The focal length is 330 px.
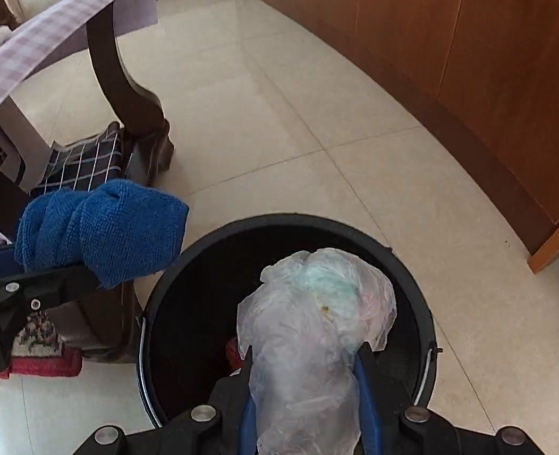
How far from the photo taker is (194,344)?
32.5 centimetres

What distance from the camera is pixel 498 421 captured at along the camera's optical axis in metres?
0.350

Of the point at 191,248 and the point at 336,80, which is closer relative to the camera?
the point at 191,248

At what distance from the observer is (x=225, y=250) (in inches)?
12.08

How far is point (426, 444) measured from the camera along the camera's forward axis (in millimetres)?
54

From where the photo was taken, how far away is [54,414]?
0.415 meters

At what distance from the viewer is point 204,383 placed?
0.330 meters

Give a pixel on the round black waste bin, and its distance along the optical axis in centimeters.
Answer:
[415,304], 24.3 centimeters

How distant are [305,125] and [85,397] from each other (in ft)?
2.438

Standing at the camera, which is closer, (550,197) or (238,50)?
(550,197)

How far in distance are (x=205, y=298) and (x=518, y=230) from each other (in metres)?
0.595

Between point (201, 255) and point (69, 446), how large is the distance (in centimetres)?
46.0

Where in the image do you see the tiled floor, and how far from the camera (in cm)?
(303,124), 77.1 cm

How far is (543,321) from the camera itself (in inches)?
16.93

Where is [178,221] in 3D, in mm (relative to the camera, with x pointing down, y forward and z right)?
(-4, 152, -48)

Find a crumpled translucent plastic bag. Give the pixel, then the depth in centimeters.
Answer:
(316,341), 9.2 centimeters

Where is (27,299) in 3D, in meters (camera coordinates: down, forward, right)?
(0.026, 0.106, -0.108)

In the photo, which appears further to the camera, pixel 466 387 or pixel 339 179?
pixel 339 179

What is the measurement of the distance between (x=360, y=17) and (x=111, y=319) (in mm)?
946

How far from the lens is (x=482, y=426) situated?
0.352 m
